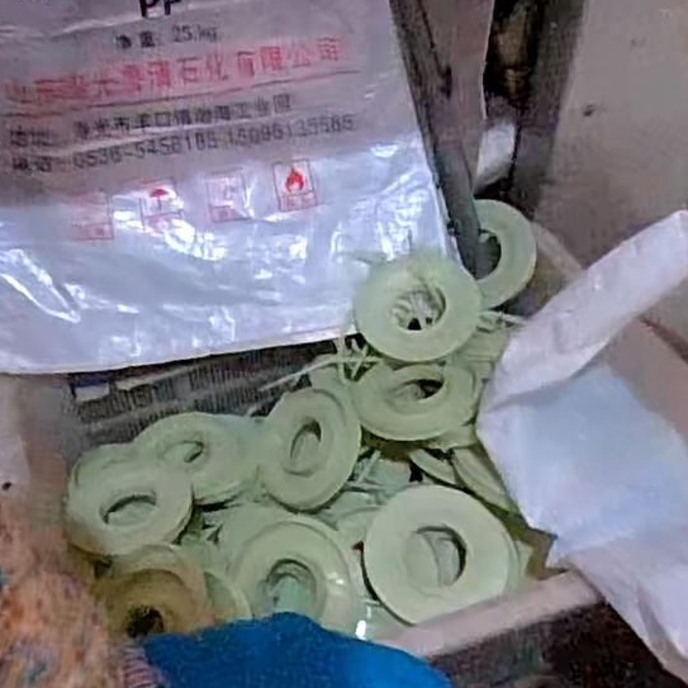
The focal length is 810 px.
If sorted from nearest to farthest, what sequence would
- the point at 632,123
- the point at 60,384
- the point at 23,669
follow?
1. the point at 23,669
2. the point at 60,384
3. the point at 632,123

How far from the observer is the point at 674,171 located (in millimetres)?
988

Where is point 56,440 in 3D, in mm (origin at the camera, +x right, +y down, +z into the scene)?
(-336, 112, 914)

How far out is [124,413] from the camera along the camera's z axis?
0.926 meters

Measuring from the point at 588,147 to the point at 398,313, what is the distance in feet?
0.972

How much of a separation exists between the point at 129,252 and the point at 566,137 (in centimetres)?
51.8

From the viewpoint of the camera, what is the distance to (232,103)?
95.3cm

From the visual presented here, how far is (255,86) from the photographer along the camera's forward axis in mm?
965

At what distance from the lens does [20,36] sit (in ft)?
2.924

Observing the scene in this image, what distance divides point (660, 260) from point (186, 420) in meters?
0.554

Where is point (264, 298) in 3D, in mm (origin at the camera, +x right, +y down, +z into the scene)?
(-93, -52, 916)

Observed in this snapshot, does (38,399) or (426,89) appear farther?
(426,89)

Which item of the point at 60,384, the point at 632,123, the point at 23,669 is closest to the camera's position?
the point at 23,669

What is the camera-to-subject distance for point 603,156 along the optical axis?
0.983 metres

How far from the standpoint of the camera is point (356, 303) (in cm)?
92.3

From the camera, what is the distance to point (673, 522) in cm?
72.6

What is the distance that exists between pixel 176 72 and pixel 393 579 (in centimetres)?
62.1

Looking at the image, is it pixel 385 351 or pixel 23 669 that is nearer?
pixel 23 669

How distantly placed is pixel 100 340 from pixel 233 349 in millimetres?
147

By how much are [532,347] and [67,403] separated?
19.69 inches

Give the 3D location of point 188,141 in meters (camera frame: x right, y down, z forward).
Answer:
(-0.184, -0.238, 0.931)

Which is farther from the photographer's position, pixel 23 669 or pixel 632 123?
pixel 632 123

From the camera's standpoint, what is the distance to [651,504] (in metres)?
0.739
